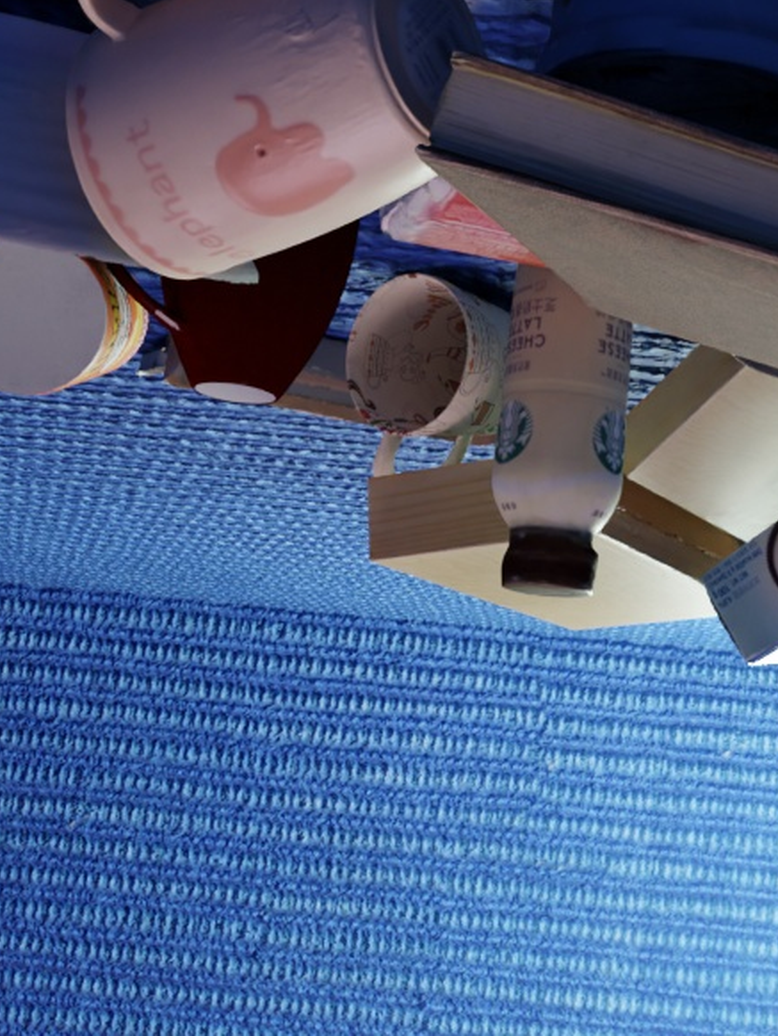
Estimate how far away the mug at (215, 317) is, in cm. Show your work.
Edge pixels: (112, 272), (357, 227)
True span ≈ 10.8 cm
Apparent span = √((357 - 112)² + (272 - 227)²) = 249 px
Focal length ≈ 1630 px
Depth = focal length × true span / apparent span = 1630 × 10.8 / 249 = 70.7 cm
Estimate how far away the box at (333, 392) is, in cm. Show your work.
Edge pixels: (150, 349), (496, 417)
True span ≈ 21.9 cm
Apparent span = √((496 - 150)² + (417 - 349)²) = 353 px
Depth = focal length × true span / apparent span = 1630 × 21.9 / 353 = 101.1 cm
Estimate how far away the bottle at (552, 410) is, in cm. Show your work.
Edge pixels: (559, 275), (523, 593)
True span ≈ 13.8 cm
Apparent span = √((559 - 523)² + (593 - 275)²) = 320 px
Depth = focal length × true span / apparent span = 1630 × 13.8 / 320 = 70.3 cm
